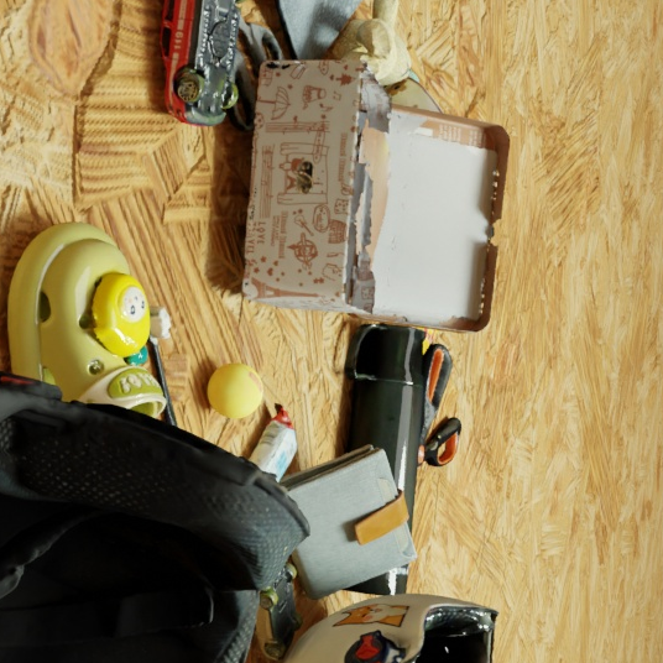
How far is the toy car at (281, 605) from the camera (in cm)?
90.0
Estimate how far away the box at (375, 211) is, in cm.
89.1
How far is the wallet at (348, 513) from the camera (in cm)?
94.7
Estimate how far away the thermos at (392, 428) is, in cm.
103.3
